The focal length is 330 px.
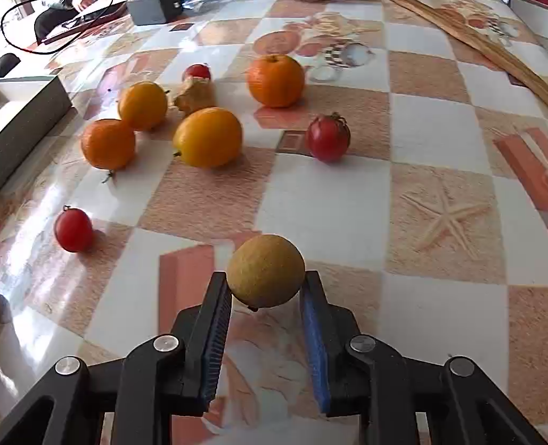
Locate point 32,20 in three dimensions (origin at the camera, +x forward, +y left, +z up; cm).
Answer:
(123.1, 139.0, 112.6)

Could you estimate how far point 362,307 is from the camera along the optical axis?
127mm

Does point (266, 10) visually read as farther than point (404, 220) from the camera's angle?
Yes

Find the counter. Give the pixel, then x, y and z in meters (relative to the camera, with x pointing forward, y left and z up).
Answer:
(438,153), at (0.166, -0.093, 0.037)

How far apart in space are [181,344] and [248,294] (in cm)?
3.2

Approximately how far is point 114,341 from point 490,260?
174mm

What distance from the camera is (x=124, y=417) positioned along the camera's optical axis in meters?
0.052

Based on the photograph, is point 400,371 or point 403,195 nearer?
point 400,371

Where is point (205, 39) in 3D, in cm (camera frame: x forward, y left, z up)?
(27.9, 6.6, 17.7)

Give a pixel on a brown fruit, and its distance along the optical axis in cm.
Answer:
[266, 271], 10.2 cm

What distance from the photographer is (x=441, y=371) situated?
7.0cm

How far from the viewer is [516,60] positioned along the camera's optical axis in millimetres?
195

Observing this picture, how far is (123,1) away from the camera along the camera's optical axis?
0.446 m

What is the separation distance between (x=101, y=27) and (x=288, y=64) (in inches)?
15.40

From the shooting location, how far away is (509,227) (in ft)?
0.441

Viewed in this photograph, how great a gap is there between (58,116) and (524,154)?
1.191ft

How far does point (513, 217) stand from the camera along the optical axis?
5.38 inches

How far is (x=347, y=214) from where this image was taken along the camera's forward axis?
152 mm
